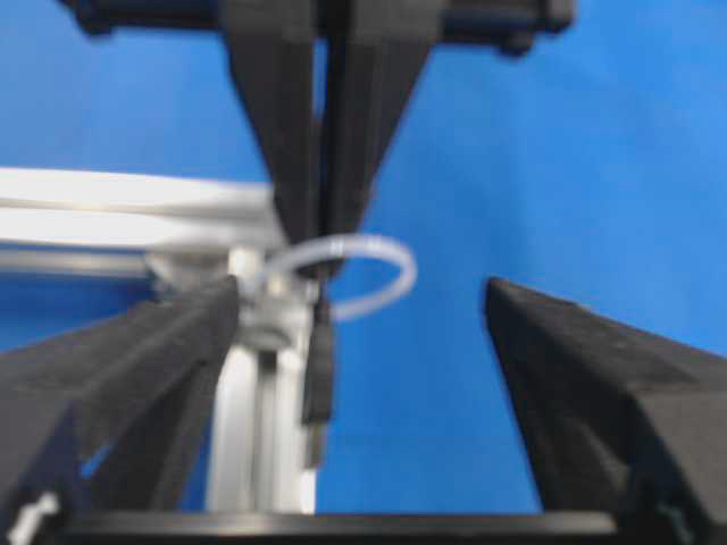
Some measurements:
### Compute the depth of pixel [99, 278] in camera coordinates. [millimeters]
Estimated at 263 mm.

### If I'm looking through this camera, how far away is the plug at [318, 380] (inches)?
Roughly 7.5 in.

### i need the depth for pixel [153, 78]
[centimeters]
The camera is 32.8 cm from pixel [153, 78].

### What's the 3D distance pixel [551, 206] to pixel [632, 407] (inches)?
roughly 9.5 in

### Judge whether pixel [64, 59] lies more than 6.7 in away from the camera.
yes

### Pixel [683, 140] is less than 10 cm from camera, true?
no

